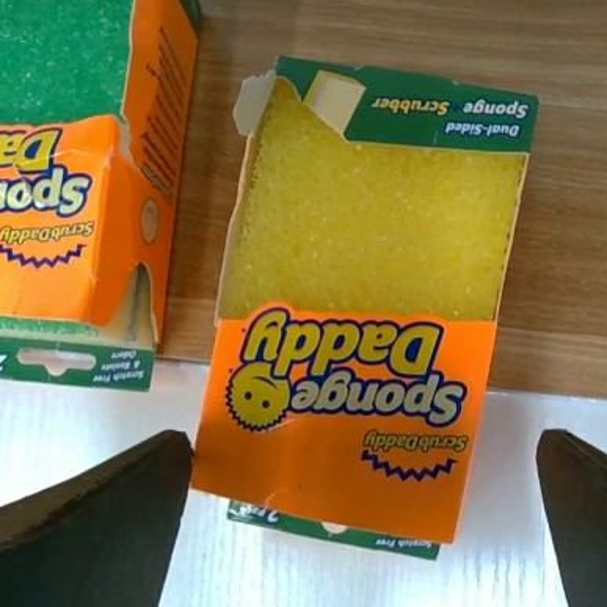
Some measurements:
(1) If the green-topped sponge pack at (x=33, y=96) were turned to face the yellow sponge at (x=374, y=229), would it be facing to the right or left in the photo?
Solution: right
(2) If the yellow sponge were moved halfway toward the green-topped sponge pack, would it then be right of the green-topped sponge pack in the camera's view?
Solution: yes
